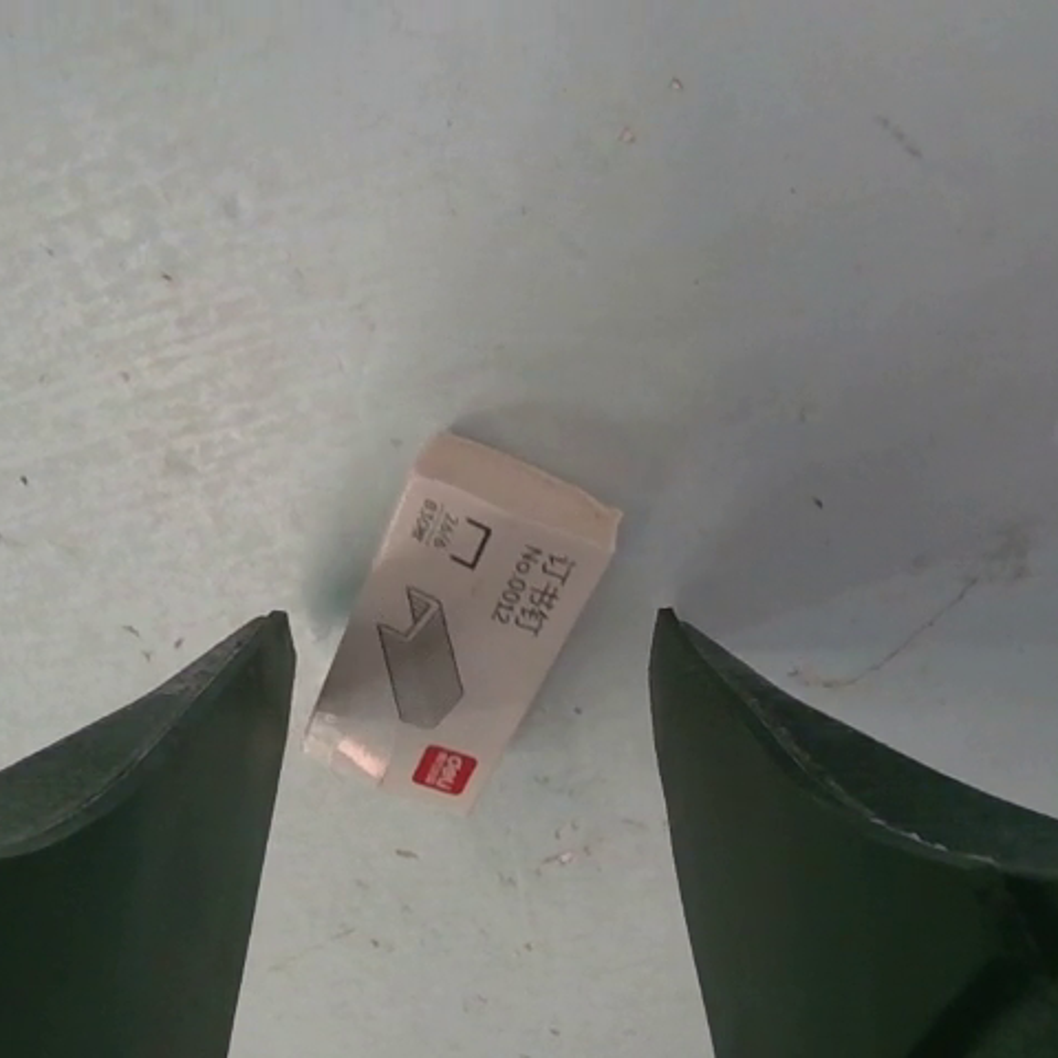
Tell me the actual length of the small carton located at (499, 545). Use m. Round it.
Around 0.06 metres long.
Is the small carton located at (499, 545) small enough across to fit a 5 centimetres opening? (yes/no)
Yes
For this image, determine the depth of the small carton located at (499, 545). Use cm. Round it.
Close to 13 centimetres.
